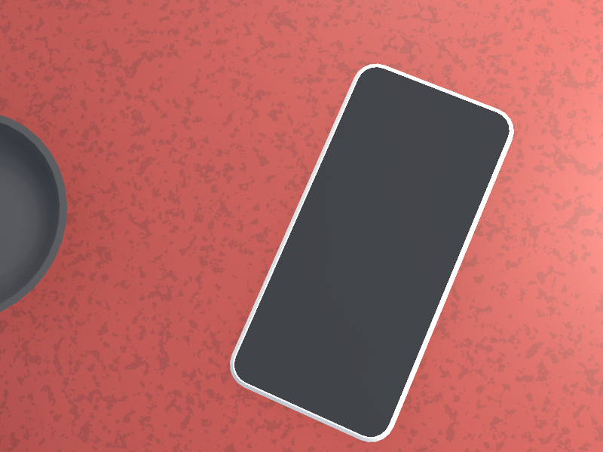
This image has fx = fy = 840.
**What's the overall length of the phone?**
14.3cm

**Teleop here, how wide is the phone so I can set the jaws?**
6.9cm

